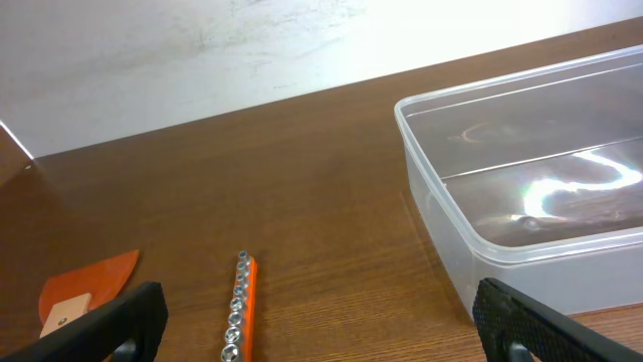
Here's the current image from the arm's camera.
Prompt: how far up or down should you move the gripper, in its own frame, to line up on the orange socket rail at (242, 306) (m)?
Response: 0.139 m down

Prompt: Figure out whether the wooden handle at (65, 312) lies left or right of the hand.
Response: Left

Prompt: Give me the side offset to the orange socket rail at (242, 306), measured from the fingertips. Answer in m.
Response: 0.066 m to the left

Prompt: How far is the orange socket rail at (242, 306) from me, looking through this camera (m)?
Response: 0.270 m

Prompt: Which way, up or down in the wrist camera picture, should the jaws move so they point straight at the wooden handle at (65, 312)?
Response: Down

